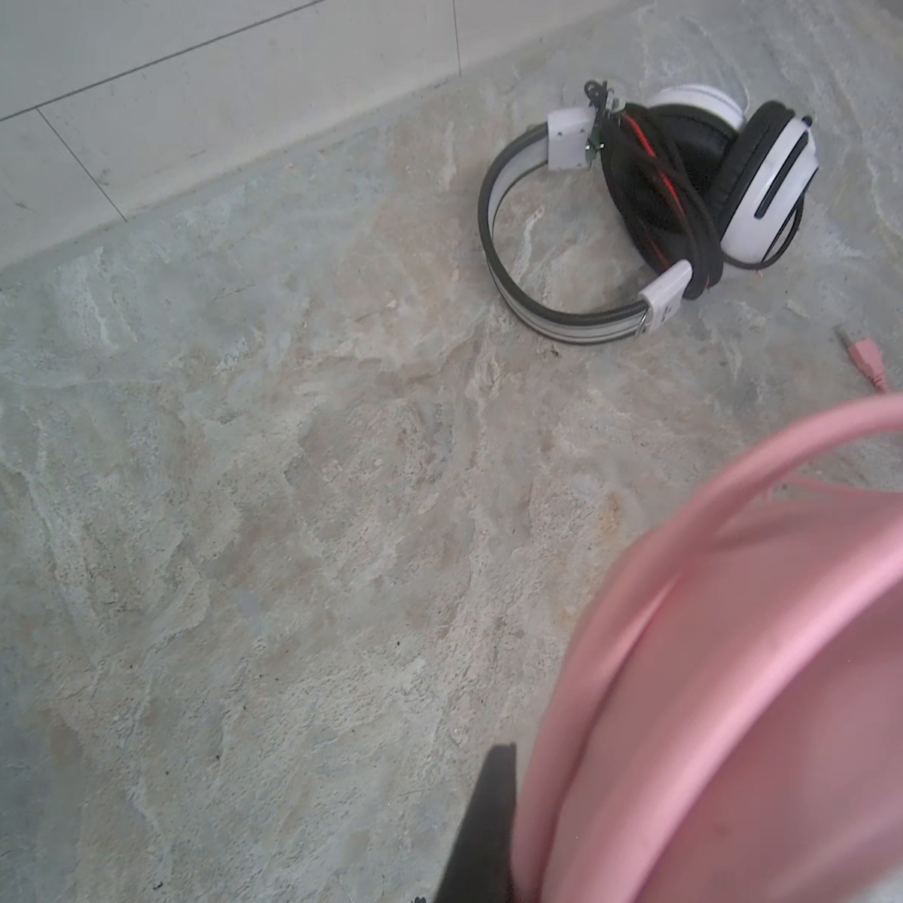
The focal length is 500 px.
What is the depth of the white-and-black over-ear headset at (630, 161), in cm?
32.5
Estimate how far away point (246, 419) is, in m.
0.349
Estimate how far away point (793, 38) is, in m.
0.503
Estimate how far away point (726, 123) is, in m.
0.324
